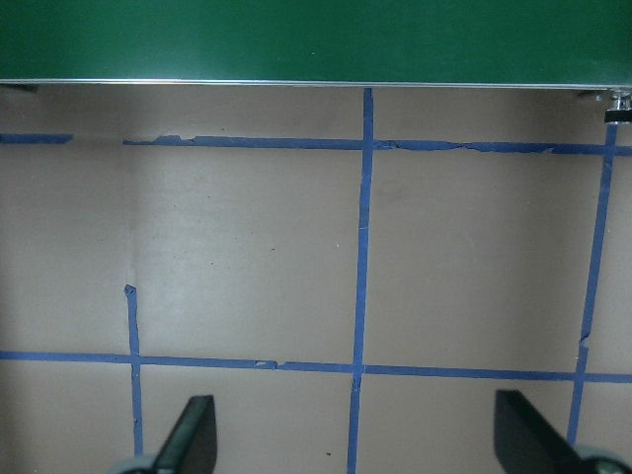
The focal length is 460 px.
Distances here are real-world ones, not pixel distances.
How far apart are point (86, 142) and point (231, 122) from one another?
0.15 metres

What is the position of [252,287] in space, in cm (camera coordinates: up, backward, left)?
(-5.5, -48.9, 7.3)

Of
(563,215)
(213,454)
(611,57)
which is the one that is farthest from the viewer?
(563,215)

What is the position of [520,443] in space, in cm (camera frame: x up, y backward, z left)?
(-5.8, -12.6, -5.6)

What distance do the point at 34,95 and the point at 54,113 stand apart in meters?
0.03

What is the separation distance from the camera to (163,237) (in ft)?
1.59

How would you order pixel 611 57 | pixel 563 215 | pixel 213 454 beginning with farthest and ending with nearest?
pixel 563 215 > pixel 611 57 > pixel 213 454

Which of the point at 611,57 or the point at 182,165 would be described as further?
the point at 182,165

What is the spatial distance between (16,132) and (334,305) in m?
0.38

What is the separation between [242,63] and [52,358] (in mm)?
387

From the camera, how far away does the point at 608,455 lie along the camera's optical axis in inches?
19.83

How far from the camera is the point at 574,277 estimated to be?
0.47m

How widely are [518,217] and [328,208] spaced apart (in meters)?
0.20

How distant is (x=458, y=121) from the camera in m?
0.45

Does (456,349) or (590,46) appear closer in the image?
(590,46)

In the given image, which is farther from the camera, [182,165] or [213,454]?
[182,165]

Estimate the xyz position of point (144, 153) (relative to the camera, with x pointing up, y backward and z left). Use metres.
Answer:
(0.085, -0.470, 0.181)

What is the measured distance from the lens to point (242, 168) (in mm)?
469

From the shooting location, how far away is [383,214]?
1.545 ft

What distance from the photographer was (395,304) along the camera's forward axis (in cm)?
48.6

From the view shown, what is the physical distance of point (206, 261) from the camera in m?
0.49

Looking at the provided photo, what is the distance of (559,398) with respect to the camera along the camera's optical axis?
49.6 cm

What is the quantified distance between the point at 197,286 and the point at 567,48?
41.8 centimetres
